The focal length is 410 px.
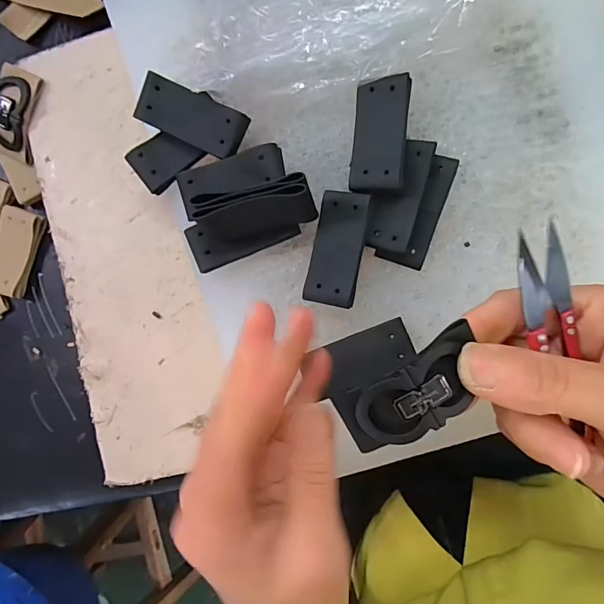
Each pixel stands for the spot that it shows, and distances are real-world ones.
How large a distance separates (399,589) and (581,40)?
0.349 metres

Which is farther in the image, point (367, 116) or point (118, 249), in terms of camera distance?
point (118, 249)

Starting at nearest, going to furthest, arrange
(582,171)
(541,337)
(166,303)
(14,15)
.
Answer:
(541,337)
(582,171)
(166,303)
(14,15)

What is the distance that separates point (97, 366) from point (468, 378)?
0.770 ft

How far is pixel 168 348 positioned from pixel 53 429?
118mm

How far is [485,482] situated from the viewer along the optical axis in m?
0.318

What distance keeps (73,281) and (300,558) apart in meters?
0.226

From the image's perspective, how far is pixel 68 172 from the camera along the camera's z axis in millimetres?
280

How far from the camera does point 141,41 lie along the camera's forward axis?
0.246m

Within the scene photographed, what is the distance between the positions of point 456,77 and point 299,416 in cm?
19.9

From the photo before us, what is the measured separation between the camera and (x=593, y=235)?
21.8cm

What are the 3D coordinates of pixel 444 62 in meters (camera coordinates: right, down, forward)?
(0.078, -0.131, 0.226)

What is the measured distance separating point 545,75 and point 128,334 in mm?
285

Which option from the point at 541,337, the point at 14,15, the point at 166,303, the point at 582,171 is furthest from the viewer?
the point at 14,15

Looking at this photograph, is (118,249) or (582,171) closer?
(582,171)

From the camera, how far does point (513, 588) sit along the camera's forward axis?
0.222m

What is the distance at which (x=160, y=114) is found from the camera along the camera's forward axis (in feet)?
0.761

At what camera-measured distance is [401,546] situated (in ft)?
0.992

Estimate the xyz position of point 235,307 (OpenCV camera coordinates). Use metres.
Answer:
(-0.039, 0.003, 0.239)

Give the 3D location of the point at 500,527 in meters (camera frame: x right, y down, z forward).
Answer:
(0.140, 0.158, 0.290)

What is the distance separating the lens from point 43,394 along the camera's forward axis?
31.0cm

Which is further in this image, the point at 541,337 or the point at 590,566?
the point at 590,566

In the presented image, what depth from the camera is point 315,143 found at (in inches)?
9.33
